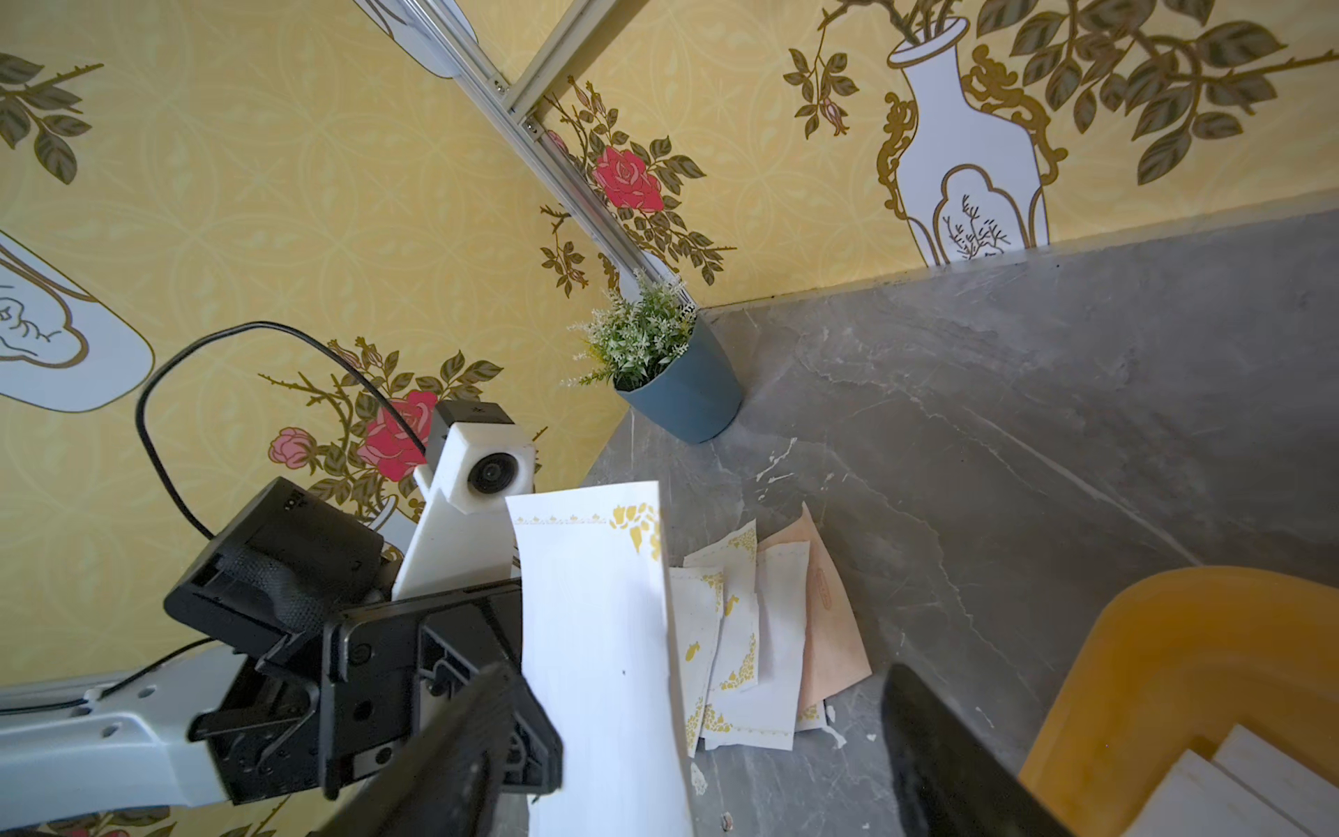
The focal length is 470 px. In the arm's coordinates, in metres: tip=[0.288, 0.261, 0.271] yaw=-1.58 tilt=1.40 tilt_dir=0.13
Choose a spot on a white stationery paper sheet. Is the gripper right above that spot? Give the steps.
White stationery paper sheet: at (597, 669)
Spot straight below the gripper: below the picture
Error right in the picture ≈ -0.054 m
Error up in the picture ≈ 0.028 m
Picture right, in the arm's axes = (cos(yaw), sin(yaw)) = (cos(-1.58), sin(-1.58)) = (-0.009, -1.000)
Picture up, in the arm's axes = (-sin(yaw), cos(yaw)) = (1.000, -0.009)
Move = error right × picture right + error up × picture up = -0.054 × (-0.009, -1.000) + 0.028 × (1.000, -0.009) = (0.028, 0.054) m
Target = tip + move = (0.288, 0.261) + (0.028, 0.054) = (0.316, 0.315) m
Distance to move = √(0.028² + 0.054²) = 0.061 m
Lined up (within 0.02 m)? 0.061 ≥ 0.02, so no
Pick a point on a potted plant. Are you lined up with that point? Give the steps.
Potted plant: at (653, 350)
Spot straight below the gripper: below the picture
Error right in the picture ≈ -0.134 m
Error up in the picture ≈ 0.405 m
Picture right, in the arm's axes = (cos(yaw), sin(yaw)) = (cos(-1.58), sin(-1.58)) = (-0.009, -1.000)
Picture up, in the arm's axes = (-sin(yaw), cos(yaw)) = (1.000, -0.009)
Move = error right × picture right + error up × picture up = -0.134 × (-0.009, -1.000) + 0.405 × (1.000, -0.009) = (0.406, 0.130) m
Target = tip + move = (0.288, 0.261) + (0.406, 0.130) = (0.694, 0.391) m
Distance to move = √(0.406² + 0.130²) = 0.426 m
Lined up (within 0.02 m)? 0.426 ≥ 0.02, so no
